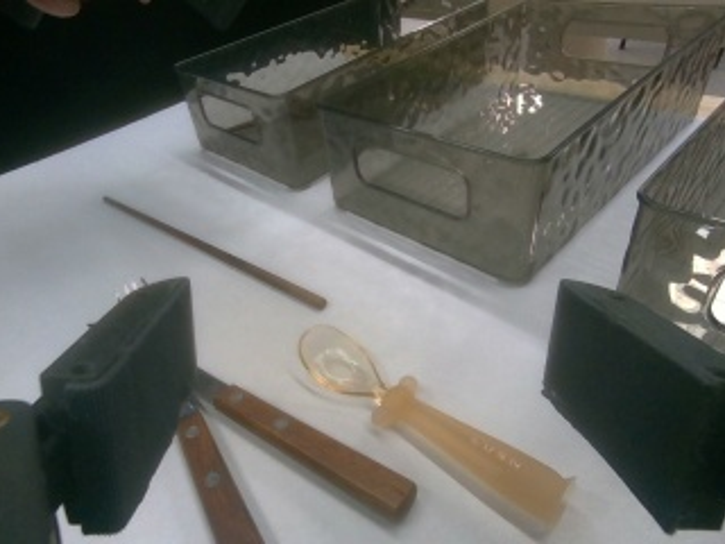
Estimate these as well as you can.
- how far is the white table near (214,252) from the translucent amber spoon near (436,431) in real life
(1) 56 cm
(2) 33 cm
(3) 20 cm
(4) 95 cm
- (3) 20 cm
- How far does the surface at (683,345) sit from the surface at (64,384)?
(1) 9 cm
(2) 13 cm
- (1) 9 cm
- Could you check if the white table near (214,252) is closer to the camera than 20 cm?
(1) Yes
(2) No
- (2) No
- How far are the surface at (449,411) and the surface at (309,264) from each other?
(1) 13 cm
(2) 7 cm
- (1) 13 cm
- From where this photo was taken, how far away is the translucent amber spoon near (436,431)?
(1) 20 cm
(2) 41 cm
(3) 85 cm
- (1) 20 cm
- the camera and the surface at (683,345) less than 5 cm apart?
(1) No
(2) Yes
- (1) No
